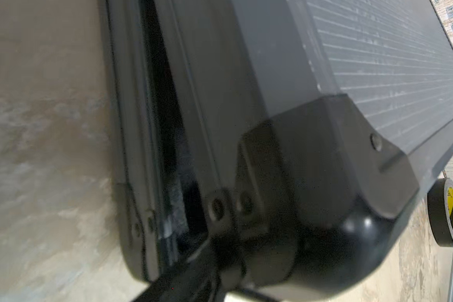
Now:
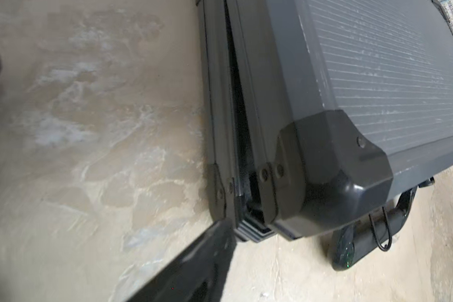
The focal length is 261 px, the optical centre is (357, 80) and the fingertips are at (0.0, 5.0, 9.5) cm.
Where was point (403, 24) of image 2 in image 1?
out of view
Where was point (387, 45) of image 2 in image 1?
[380, 7]
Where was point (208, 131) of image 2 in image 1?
[115, 133]
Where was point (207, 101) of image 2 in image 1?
[112, 88]
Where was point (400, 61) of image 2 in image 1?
[396, 28]
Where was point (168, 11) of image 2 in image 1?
out of view
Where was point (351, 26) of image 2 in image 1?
out of view
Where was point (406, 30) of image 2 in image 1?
out of view
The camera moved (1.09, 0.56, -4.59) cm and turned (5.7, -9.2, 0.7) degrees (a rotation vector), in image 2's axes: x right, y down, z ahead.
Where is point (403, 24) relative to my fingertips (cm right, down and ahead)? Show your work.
Same point in image 1: out of view, so can't triangulate
Estimated depth ≈ 25.1 cm
Right of the camera ≈ 4.4 cm
Down from the camera ≈ -5.1 cm
From the fingertips = (right, down, depth) - fingertips = (4.4, -5.1, 25.1) - (0.0, 5.0, 9.5) = (4.4, -10.1, 15.6) cm
If I closed now, would that point be between the fingertips? no
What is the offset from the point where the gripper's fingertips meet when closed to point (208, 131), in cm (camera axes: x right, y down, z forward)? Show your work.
Same point in image 1: (115, 133)
Lens distortion: small
Without the rotation = (115, 133) rotated by (-5.7, 9.2, -0.7) degrees = (180, 155)
Disparity in x = 180 - 208 = -28 px
Pixels from centre = 180 - 357 = -177 px
Depth = (focal length · move right - pixels from centre · move ahead) / disparity = (261 · 1.09 - (-177) · (-4.59)) / (-28) = (284.49 - 812.43) / (-28) = -527.94 / (-28) = 18.9 cm
Right of the camera ≈ -10.8 cm
Down from the camera ≈ 3.5 cm
From the fingertips = (right, down, depth) - fingertips = (-10.8, 3.5, 18.9) - (0.0, 5.0, 9.5) = (-10.8, -1.5, 9.4) cm
If I closed now, would that point be between the fingertips? no
